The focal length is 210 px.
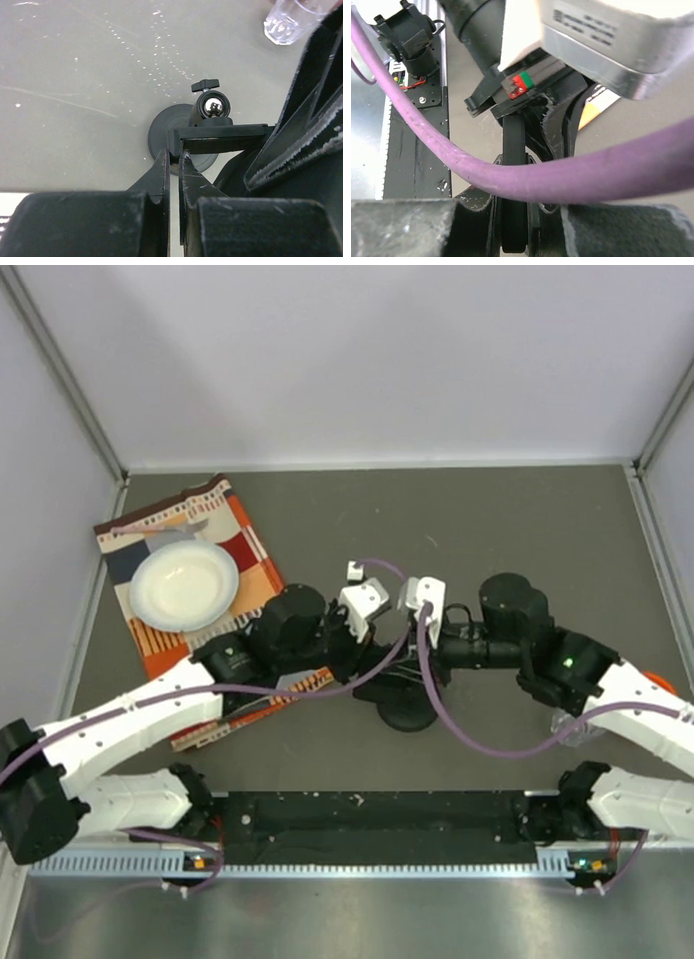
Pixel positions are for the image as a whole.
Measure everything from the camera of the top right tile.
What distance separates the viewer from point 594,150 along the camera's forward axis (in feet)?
1.284

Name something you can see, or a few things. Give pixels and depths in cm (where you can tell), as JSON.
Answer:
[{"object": "phone", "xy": [514, 139], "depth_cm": 11.7}, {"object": "purple cable", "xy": [565, 179]}]

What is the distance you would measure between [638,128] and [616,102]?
0.066 metres

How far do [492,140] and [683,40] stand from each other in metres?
0.370

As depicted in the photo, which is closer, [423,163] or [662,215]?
[662,215]

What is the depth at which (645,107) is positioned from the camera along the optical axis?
1.389ft

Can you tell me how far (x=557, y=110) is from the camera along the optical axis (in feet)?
0.368

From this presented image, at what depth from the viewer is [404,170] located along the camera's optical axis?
0.376 metres

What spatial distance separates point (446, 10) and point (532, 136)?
10.9 centimetres

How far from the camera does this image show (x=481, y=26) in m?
0.120

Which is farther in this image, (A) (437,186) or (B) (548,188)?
(A) (437,186)

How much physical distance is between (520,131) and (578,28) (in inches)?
2.66

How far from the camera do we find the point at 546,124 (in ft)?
0.408

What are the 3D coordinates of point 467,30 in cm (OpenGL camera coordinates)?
(-3.3, 6.0, -12.6)

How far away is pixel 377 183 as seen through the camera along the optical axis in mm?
369

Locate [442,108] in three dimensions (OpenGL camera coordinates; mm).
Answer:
(-164, 45, -429)

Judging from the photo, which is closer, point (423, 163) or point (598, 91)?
point (423, 163)

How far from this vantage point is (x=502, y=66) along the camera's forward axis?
0.097 metres
